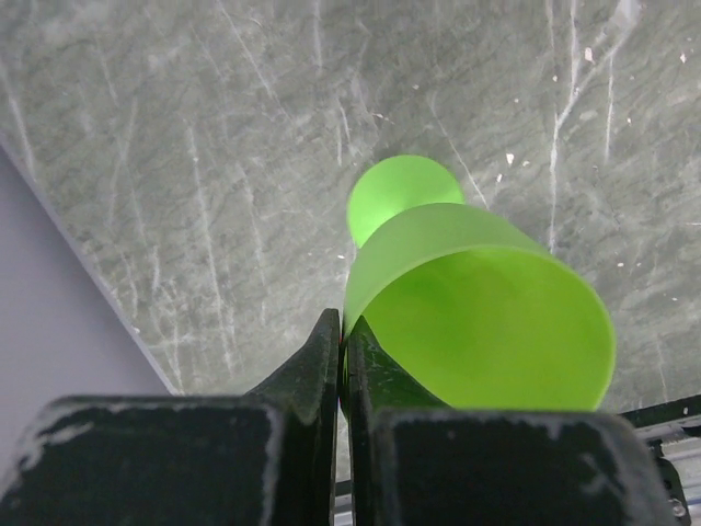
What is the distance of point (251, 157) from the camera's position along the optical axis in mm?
283

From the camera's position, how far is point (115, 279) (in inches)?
13.14

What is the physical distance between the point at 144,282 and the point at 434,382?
252 mm

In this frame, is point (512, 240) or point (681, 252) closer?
point (512, 240)

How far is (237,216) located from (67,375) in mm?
177

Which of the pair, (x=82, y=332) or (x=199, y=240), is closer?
(x=199, y=240)

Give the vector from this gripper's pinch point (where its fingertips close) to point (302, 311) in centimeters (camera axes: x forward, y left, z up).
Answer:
(17.2, 3.6, -1.5)

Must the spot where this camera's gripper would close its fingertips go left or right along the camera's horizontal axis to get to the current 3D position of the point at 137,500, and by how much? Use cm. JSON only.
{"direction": "left", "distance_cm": 1.6}

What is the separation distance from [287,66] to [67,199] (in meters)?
0.193

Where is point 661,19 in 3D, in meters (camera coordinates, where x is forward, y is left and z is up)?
(0.226, -0.166, 0.131)

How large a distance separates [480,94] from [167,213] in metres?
0.224

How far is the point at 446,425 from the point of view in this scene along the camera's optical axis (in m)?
0.033

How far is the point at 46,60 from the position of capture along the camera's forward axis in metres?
0.278

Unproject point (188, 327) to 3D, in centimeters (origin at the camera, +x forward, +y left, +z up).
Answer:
(34.0, 12.8, -4.9)

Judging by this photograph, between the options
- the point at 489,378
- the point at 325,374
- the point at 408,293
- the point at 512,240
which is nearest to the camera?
the point at 325,374

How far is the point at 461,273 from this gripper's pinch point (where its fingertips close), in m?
0.065

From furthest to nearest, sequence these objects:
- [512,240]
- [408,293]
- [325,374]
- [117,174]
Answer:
[117,174]
[408,293]
[512,240]
[325,374]

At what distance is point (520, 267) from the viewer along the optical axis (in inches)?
6.40

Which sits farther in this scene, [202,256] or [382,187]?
[202,256]

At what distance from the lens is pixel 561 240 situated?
0.904 ft

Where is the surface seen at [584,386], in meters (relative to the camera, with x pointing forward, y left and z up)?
(0.135, -0.075, -0.038)

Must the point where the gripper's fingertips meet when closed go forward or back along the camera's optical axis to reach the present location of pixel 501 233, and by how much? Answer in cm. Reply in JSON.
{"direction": "back", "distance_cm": 2.3}

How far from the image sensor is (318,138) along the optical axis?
0.896 feet

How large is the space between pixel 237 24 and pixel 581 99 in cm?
20.7

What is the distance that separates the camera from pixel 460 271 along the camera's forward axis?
19.0 centimetres

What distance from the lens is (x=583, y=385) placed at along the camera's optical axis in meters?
0.136
